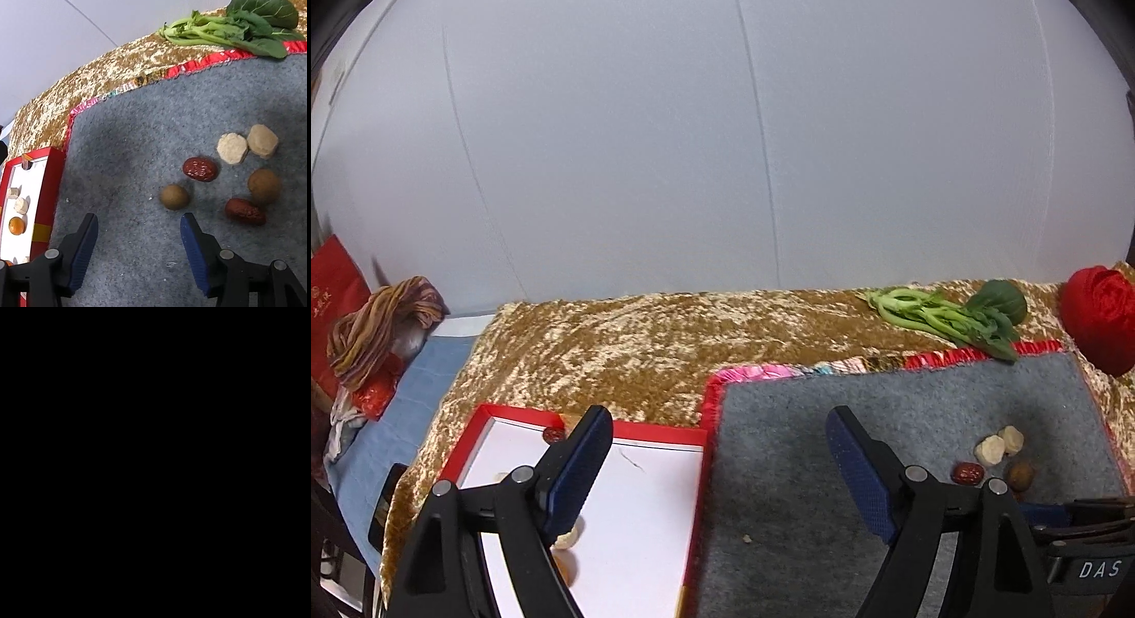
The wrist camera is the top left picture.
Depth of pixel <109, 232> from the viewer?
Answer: about 7.1 inches
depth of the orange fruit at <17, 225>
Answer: about 9.7 inches
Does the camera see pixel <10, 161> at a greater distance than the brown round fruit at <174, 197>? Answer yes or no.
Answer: yes
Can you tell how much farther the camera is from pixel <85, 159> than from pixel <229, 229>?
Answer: about 4.0 inches
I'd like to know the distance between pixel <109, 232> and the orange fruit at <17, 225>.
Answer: about 7.9 inches
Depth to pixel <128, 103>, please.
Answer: about 8.8 inches
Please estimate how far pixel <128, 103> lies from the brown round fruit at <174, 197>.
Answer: about 5.2 inches
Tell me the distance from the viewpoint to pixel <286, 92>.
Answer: about 5.2 inches
